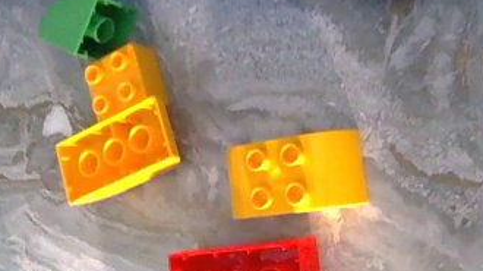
Q: If the image is read out row by row starting from the top, is the yellow lego at (308, 173) reached after the green brick at (87, 24)?
A: Yes
Q: To push the yellow lego at (308, 173) toward the green brick at (87, 24), should I put my hand on the right or left side of the yellow lego at (308, 173), as seen from the camera?
A: Right
Q: Which side of the yellow lego at (308, 173), right or left from the camera's view, can a gripper come in from sideways with no risk of bumping the green brick at (87, 24)?
A: Right
